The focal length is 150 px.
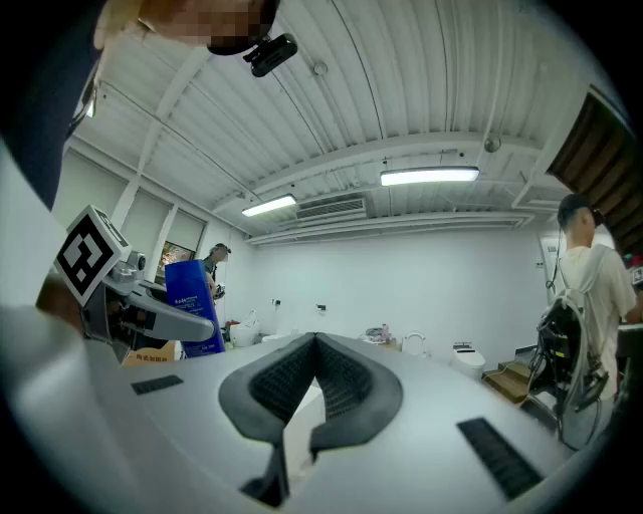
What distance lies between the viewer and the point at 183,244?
2.513 m

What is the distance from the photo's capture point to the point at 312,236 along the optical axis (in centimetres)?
337.1

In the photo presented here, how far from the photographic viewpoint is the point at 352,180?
202.3 cm

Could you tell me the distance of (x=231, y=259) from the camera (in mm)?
3428

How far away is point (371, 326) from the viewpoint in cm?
234.1

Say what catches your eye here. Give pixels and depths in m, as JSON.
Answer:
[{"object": "bottle", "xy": [196, 307], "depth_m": 0.143}]

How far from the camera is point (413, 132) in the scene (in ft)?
3.930

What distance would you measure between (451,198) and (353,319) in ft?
8.777

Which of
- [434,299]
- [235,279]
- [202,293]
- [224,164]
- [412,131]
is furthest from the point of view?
[235,279]

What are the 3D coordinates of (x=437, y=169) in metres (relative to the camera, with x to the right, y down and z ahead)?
(1.259, -0.971, 1.211)

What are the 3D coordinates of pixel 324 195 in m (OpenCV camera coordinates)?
(0.089, -0.993, 2.177)

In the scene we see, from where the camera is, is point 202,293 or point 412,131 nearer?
point 202,293

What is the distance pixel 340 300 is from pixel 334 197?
1.836 meters

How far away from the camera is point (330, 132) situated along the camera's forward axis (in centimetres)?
137.5

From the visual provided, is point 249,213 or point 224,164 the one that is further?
point 249,213

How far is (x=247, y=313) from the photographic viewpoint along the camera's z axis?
12.050 ft

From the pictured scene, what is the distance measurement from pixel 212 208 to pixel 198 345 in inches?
140.72

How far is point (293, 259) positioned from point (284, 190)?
158.1 centimetres
